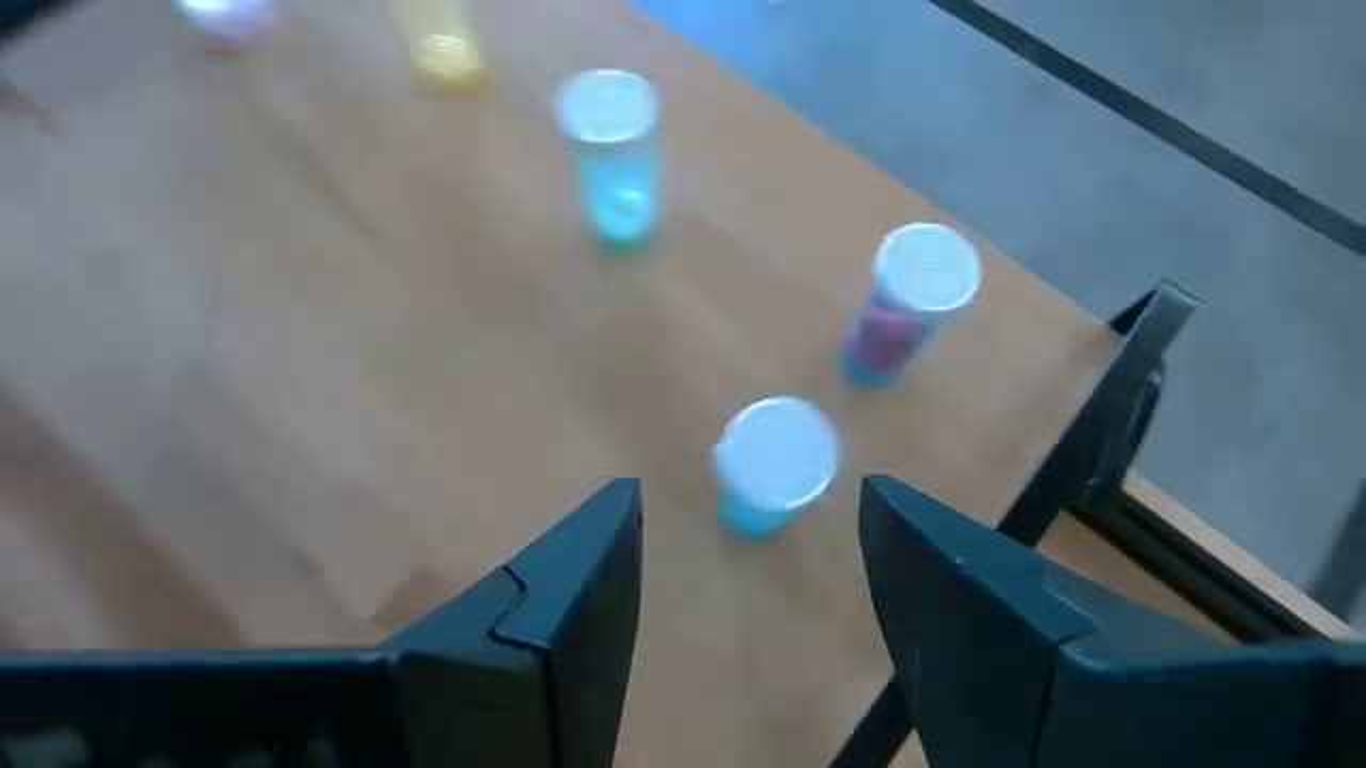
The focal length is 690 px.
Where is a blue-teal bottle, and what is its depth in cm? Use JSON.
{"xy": [773, 461], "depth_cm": 16.6}
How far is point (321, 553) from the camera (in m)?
0.353
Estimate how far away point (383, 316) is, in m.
0.238
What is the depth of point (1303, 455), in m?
1.282
